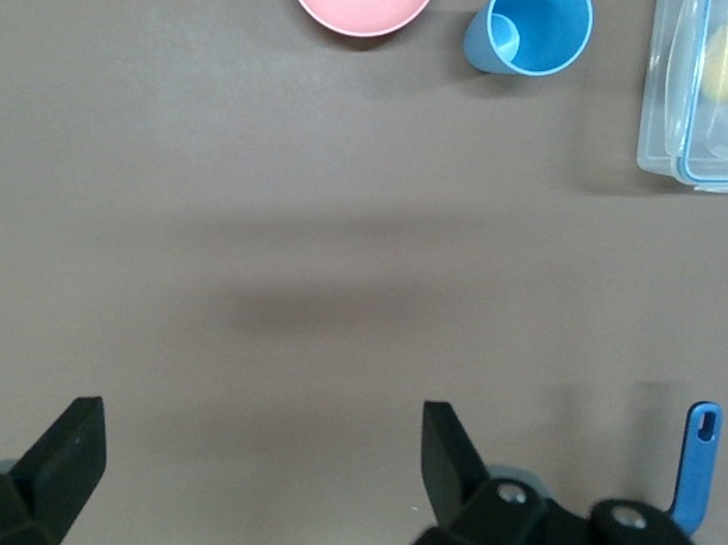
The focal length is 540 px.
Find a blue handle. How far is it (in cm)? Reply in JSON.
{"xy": [706, 415], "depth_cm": 49.8}
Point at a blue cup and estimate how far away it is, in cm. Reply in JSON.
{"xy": [531, 31], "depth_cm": 49.6}
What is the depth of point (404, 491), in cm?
59.6
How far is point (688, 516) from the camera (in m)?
0.512
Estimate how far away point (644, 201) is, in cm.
55.3
